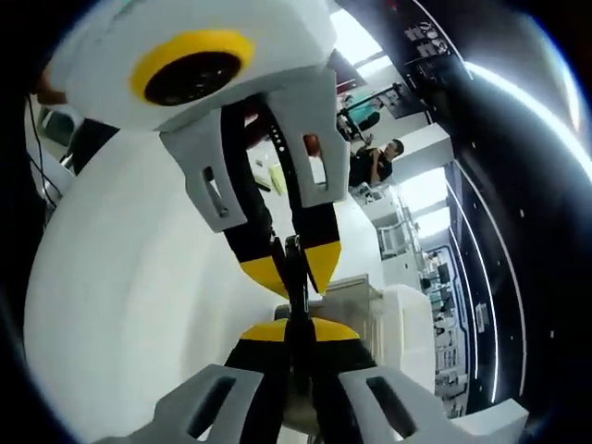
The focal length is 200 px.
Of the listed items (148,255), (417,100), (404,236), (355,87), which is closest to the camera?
(148,255)

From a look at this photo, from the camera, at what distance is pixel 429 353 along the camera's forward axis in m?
0.220

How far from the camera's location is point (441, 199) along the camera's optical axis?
4279 mm

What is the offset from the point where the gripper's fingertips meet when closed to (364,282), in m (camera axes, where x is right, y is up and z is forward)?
(0.061, -0.003, 0.073)

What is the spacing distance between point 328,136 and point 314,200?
0.099 ft

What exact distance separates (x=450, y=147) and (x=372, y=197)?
2319 mm

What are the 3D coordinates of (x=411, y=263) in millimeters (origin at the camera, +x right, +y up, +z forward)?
(1654, -503, 2524)

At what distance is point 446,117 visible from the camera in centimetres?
259.2

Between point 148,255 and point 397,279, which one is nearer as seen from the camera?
point 148,255

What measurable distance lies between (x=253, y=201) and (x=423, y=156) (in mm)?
4447

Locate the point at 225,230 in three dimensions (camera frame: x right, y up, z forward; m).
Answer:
(-0.039, -0.001, 0.097)

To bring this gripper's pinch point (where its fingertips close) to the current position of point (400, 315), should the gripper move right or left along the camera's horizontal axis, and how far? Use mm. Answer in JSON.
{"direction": "right", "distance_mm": 111}

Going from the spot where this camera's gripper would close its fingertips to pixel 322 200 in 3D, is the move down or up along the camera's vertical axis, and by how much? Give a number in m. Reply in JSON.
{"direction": "up", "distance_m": 0.069}

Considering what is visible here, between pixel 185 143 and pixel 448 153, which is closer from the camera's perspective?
pixel 185 143

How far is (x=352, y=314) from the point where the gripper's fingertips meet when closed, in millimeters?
87

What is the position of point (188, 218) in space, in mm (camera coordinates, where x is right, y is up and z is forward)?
(-172, 16, 268)

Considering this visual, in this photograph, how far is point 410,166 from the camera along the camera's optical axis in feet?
11.749

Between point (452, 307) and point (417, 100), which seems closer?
point (417, 100)

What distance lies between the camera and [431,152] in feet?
10.512

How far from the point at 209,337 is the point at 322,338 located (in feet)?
0.751

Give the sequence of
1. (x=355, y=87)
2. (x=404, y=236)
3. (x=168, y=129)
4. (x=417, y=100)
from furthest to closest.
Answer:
(x=404, y=236) → (x=417, y=100) → (x=355, y=87) → (x=168, y=129)

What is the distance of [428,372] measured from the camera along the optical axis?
0.198 metres

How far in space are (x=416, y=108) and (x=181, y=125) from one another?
184.9 cm

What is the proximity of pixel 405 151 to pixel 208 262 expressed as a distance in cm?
426.5

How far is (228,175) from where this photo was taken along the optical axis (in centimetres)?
8.5

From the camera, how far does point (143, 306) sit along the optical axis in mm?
171

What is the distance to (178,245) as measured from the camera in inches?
9.56
